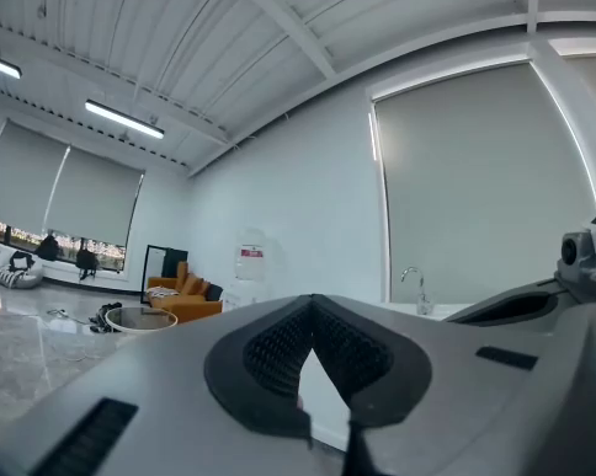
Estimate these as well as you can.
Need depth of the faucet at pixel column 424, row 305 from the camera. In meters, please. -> 0.841
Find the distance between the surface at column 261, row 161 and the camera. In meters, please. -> 2.090
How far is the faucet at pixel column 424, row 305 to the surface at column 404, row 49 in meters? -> 1.848
